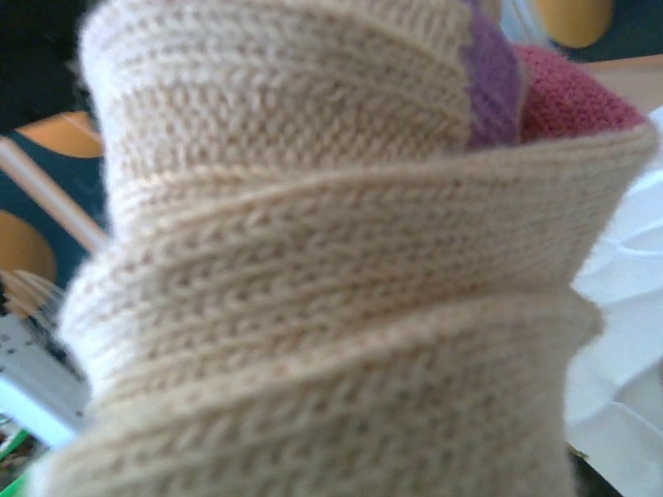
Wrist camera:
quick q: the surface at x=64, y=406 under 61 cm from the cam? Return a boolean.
true
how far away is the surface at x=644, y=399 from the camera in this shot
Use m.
0.262 m
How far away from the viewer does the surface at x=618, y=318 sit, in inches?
12.4 in
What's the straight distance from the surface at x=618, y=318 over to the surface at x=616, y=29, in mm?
405 mm
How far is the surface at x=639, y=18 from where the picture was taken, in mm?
472 mm
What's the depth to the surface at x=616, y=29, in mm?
507 mm
